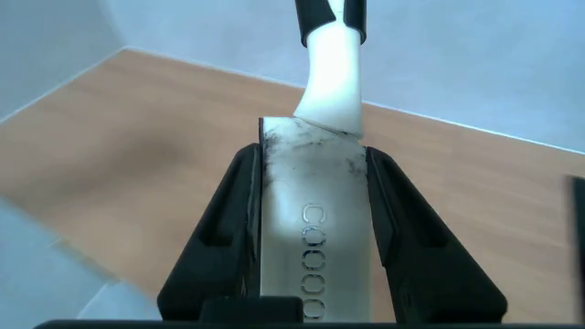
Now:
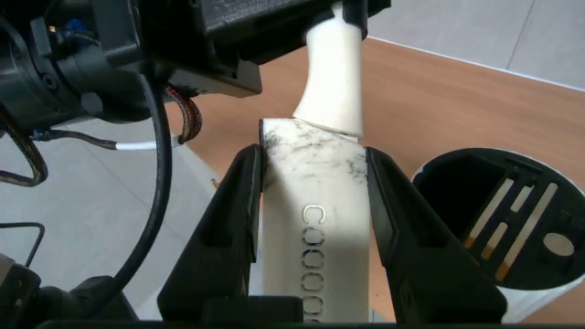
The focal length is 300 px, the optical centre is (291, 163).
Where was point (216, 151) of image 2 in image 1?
[50, 207]
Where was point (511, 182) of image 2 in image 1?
hidden
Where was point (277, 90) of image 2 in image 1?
[126, 129]
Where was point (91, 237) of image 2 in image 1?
out of view
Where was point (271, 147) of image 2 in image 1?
moved
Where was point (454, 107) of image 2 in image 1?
hidden
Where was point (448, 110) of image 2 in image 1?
hidden
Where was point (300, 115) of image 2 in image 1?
moved
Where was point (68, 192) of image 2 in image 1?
out of view
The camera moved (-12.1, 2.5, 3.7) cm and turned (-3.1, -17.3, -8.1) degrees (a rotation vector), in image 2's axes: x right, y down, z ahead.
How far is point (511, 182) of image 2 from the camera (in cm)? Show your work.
Same point in image 1: hidden, so can't triangulate
Depth by eye ≈ 27.6 cm
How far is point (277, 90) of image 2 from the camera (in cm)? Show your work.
Same point in image 1: (126, 129)
Lens distortion: small
With the camera's turn undone = (126, 129) rotated by (3.1, 17.3, 8.1) degrees = (235, 102)
Shift in x = 235 − 277 = -42 px
Pixels from centre = 235 − 291 = -56 px
Depth = (focal length × move right − pixels from centre × move ahead) / shift = (300 × (-12.1) − (-56) × 3.7) / (-42) = (-3630 − (-207.2)) / (-42) = -3422.8 / (-42) = 81.5 cm
